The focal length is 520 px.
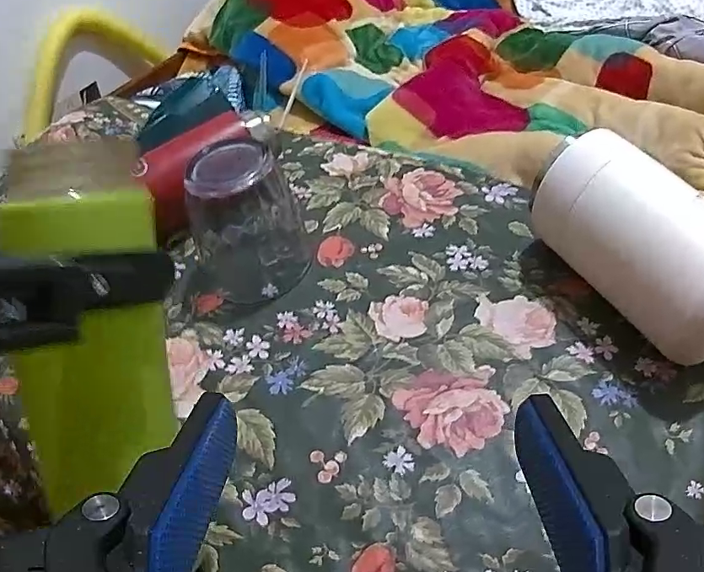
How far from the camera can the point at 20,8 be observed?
103.2 cm

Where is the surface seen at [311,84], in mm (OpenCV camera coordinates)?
(-56, -272, 670)

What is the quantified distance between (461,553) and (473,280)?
0.168 m

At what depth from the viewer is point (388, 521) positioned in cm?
23.0

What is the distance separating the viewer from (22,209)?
130 mm

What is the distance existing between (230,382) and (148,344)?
0.137 m

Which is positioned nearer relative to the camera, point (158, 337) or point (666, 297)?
point (158, 337)

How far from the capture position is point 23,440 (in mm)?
278

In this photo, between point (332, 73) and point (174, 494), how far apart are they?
2.279 feet

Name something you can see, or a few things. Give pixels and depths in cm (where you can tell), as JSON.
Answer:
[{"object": "floral-covered table", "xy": [436, 392], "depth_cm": 27.4}, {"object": "patchwork quilt", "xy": [429, 54]}, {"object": "green cup", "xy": [82, 341]}, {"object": "clear glass", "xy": [246, 222]}, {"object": "white tumbler", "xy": [648, 248], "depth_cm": 23.7}]

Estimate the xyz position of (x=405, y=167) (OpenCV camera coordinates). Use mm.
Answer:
(42, -93, 403)

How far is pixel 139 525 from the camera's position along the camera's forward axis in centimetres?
7.2

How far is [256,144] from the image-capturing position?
30.3cm

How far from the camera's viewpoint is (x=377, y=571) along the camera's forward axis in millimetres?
214

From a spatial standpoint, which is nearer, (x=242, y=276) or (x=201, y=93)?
(x=242, y=276)

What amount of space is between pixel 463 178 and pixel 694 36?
569 mm

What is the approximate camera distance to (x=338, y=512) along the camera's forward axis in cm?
23.5

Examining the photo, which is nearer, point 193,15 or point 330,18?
point 330,18
